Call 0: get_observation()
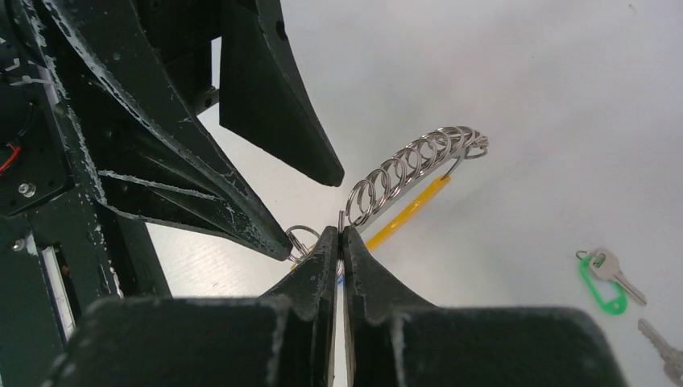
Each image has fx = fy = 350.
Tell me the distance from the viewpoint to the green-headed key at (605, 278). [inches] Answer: 11.0
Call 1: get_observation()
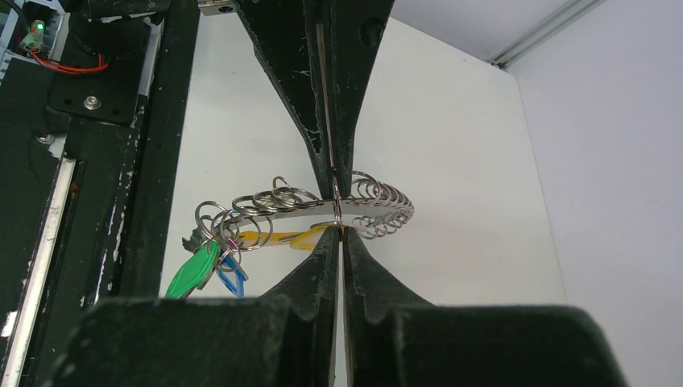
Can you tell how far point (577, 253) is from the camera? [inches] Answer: 25.9
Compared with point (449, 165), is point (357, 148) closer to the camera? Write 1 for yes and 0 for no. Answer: 1
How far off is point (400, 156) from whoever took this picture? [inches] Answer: 22.0
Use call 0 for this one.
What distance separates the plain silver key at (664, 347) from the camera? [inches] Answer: 10.5
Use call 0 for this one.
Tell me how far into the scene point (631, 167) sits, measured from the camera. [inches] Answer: 11.9
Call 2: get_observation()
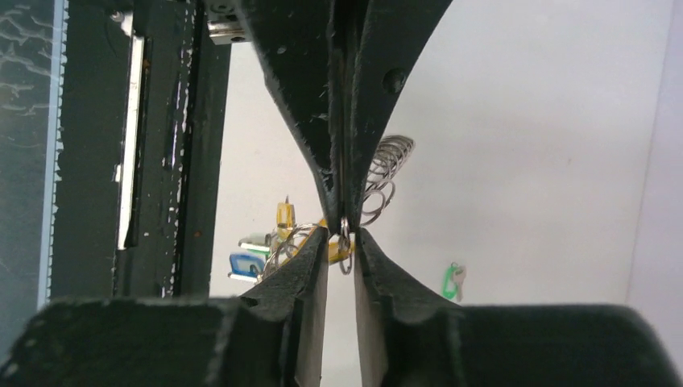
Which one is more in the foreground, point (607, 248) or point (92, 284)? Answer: point (92, 284)
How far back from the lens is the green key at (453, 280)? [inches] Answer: 19.9
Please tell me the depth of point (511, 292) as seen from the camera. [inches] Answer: 21.2
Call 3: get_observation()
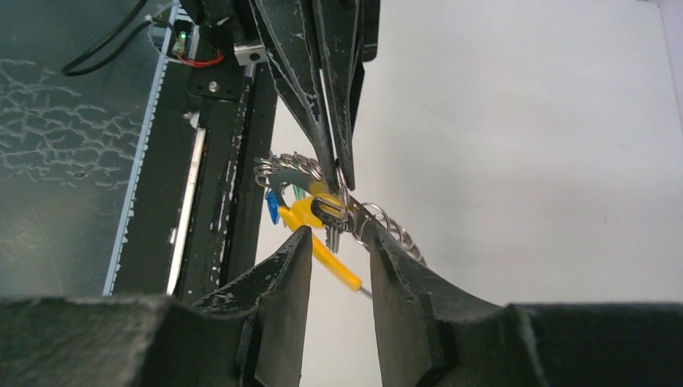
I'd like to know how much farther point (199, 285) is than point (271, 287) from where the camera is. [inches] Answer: 13.4
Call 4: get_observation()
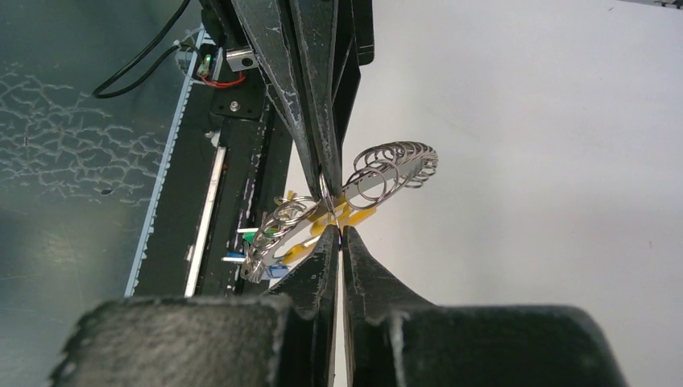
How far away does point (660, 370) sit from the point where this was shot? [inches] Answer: 17.3
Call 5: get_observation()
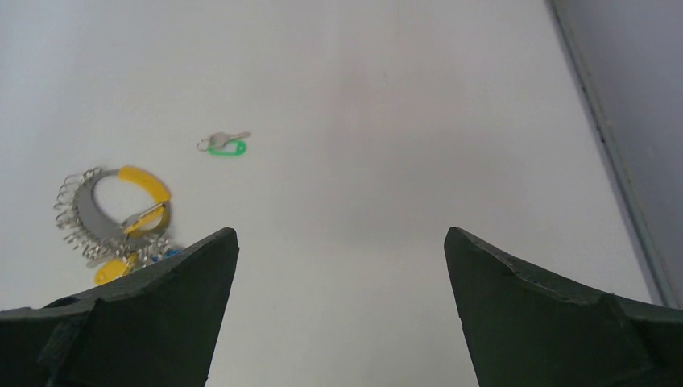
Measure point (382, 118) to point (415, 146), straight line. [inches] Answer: 2.2
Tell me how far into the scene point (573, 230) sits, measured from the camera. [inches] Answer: 14.5
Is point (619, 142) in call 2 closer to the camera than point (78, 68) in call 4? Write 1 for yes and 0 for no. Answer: 0
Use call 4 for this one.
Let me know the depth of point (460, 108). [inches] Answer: 20.9
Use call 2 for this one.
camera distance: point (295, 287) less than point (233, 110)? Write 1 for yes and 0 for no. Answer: 1
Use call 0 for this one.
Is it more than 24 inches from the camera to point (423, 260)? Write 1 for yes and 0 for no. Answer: 0
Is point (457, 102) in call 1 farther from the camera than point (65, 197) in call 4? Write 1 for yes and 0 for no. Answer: 1
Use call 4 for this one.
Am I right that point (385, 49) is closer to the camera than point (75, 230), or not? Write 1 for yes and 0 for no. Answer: 0
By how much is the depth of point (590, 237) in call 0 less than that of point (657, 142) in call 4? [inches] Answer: 9.8
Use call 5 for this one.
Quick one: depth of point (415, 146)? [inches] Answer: 16.5
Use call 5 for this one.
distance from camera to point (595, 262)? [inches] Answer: 13.9
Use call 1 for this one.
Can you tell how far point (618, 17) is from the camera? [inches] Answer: 25.7
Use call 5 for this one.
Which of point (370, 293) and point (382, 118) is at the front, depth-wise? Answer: point (370, 293)
